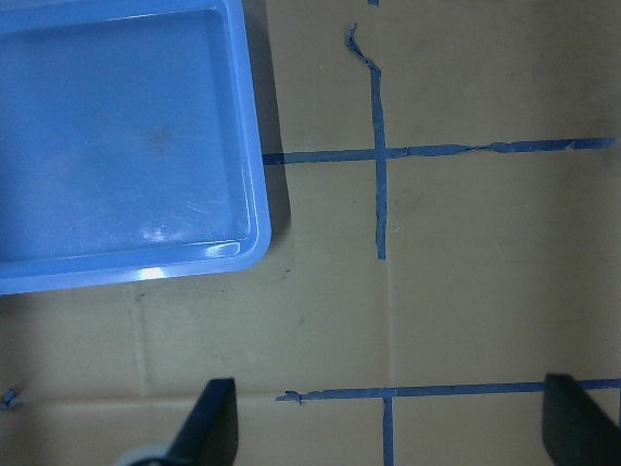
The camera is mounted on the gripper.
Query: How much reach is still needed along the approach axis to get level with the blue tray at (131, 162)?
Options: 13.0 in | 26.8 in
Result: 13.0 in
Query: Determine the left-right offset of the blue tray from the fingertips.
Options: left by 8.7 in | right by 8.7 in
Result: left by 8.7 in
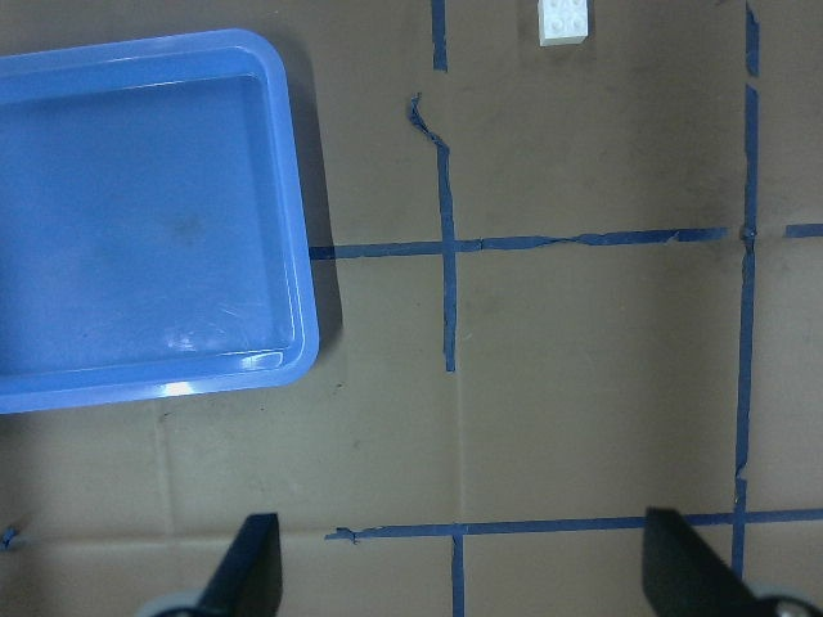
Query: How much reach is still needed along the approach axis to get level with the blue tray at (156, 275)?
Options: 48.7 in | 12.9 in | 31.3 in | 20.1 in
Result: 12.9 in
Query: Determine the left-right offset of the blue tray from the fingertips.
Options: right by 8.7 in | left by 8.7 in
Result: left by 8.7 in
